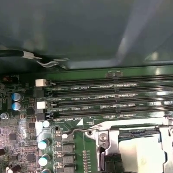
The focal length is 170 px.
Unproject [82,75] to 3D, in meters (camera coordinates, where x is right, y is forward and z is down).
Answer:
(-0.003, 0.173, -0.011)

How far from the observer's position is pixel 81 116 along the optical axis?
16.9 centimetres

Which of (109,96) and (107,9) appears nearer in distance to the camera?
(107,9)

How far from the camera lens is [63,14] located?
82mm

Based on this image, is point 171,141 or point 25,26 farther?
point 171,141

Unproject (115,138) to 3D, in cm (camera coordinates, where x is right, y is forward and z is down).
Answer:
(2.7, 15.9, 4.9)

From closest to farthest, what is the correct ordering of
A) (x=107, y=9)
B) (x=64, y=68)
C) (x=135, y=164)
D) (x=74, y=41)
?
(x=107, y=9), (x=74, y=41), (x=135, y=164), (x=64, y=68)

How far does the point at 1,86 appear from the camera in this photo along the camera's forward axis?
0.581 ft

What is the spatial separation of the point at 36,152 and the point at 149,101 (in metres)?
0.12

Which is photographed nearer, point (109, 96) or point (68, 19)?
point (68, 19)

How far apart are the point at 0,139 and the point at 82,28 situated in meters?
0.14

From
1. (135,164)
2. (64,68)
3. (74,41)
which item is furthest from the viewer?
(64,68)

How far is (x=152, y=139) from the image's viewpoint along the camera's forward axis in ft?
0.51

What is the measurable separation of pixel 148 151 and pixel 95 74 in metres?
0.09

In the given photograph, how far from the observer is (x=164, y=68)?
0.555ft

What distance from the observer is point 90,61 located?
0.544ft

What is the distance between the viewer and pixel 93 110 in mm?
169

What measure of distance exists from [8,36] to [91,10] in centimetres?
5.5

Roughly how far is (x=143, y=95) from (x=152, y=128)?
0.112 ft

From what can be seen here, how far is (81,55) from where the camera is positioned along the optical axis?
14.5cm

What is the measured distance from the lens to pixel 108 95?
0.17 meters

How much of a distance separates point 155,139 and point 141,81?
5.7 cm

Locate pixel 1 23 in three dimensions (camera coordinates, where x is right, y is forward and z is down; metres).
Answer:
(-0.042, 0.090, -0.031)
